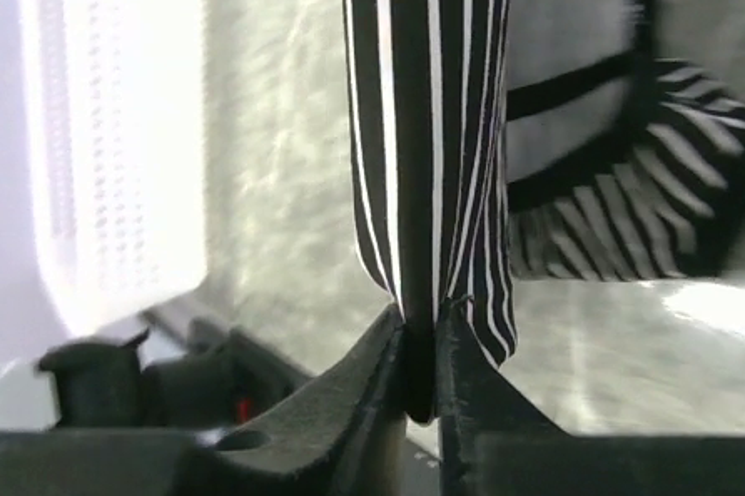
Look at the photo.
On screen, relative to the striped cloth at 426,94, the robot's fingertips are lower.
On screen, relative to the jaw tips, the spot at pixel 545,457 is lower.
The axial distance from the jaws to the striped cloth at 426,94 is 2.4 cm.
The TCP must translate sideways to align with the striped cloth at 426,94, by 0.1 cm right.
